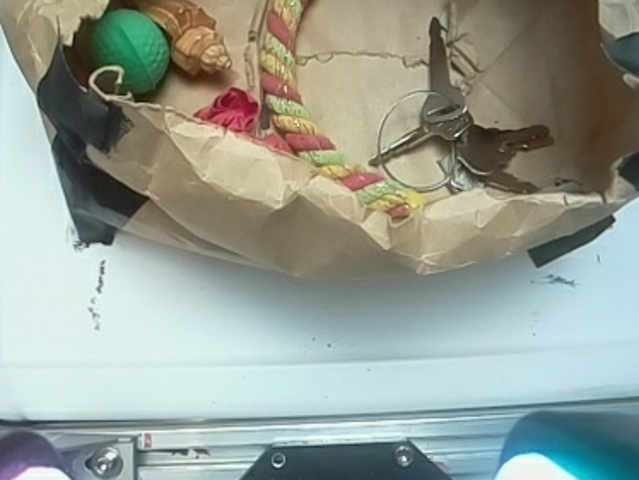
1. i need the depth for the surface at x=458, y=111
30.2 centimeters
2. depth from camera for the surface at x=586, y=33
29.7 centimeters
3. Tell me if the surface at x=631, y=301 is farther away than the surface at x=445, y=236. Write 1 for yes and 0 for no.
1
4. Could you estimate how far the surface at x=439, y=328 is from the camera?
29.0 centimeters
